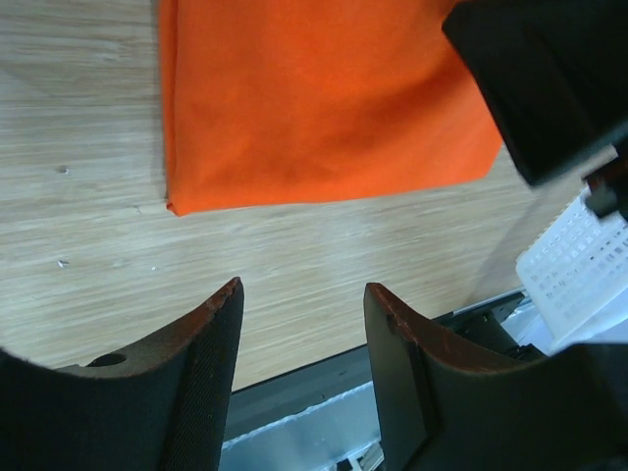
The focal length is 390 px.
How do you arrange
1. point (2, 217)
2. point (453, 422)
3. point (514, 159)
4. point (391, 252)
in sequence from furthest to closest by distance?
1. point (391, 252)
2. point (2, 217)
3. point (514, 159)
4. point (453, 422)

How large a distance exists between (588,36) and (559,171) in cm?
3.9

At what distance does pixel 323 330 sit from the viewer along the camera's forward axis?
1.221 ft

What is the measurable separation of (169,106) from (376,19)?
95 mm

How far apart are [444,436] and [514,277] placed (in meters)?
0.527

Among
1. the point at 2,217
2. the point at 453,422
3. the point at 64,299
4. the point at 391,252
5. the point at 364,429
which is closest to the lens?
the point at 453,422

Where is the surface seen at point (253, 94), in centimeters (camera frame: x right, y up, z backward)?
(-2.7, 6.2, -16.6)

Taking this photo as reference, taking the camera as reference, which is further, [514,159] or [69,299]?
[69,299]

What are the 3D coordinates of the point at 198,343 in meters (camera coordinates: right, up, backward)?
(-0.026, -0.023, -0.085)

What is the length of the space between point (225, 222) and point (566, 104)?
0.168 meters

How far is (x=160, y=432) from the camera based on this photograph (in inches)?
2.46

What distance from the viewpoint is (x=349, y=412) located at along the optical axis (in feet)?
1.945

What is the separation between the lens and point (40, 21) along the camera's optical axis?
0.125 m

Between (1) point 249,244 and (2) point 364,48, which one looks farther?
(1) point 249,244

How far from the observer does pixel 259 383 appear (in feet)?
1.271

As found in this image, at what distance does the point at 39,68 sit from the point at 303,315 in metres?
0.254

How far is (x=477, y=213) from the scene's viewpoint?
0.353 meters

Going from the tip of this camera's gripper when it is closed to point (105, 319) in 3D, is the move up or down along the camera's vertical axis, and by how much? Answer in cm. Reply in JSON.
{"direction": "down", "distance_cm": 3.1}

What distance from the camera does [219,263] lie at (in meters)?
0.241

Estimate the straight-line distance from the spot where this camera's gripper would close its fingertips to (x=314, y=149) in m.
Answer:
0.081

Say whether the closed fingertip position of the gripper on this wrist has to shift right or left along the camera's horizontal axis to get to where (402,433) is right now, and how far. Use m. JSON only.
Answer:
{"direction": "right", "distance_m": 0.024}

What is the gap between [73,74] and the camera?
13.8 centimetres

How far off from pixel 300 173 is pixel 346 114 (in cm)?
3.8

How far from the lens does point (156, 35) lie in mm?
142

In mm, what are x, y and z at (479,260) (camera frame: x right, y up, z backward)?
(185, -26, -433)

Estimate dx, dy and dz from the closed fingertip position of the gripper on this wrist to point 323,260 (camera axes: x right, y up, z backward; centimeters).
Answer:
(1.0, 0.1, -14.3)

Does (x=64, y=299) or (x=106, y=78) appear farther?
(x=64, y=299)
